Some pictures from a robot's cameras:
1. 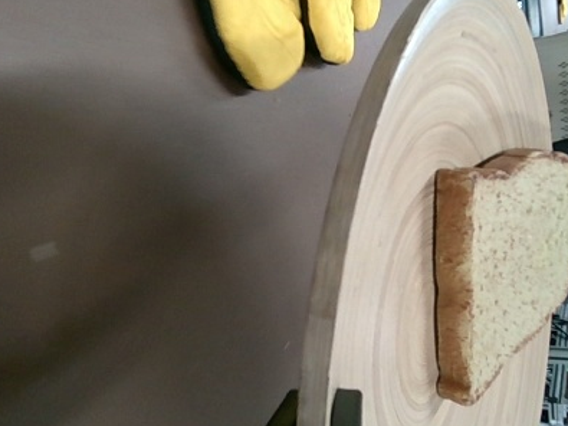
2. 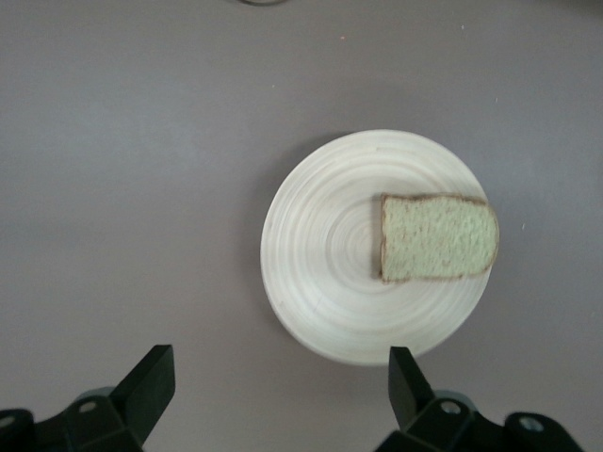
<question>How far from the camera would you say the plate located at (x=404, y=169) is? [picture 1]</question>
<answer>21.0 centimeters</answer>
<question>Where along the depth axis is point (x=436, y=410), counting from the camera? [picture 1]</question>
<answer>25.9 centimeters</answer>
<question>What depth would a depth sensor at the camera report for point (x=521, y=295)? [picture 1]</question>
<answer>28.9 centimeters</answer>
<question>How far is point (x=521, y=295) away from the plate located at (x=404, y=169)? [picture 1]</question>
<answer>13.0 centimeters</answer>
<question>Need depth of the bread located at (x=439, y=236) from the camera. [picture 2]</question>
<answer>46.3 centimeters</answer>
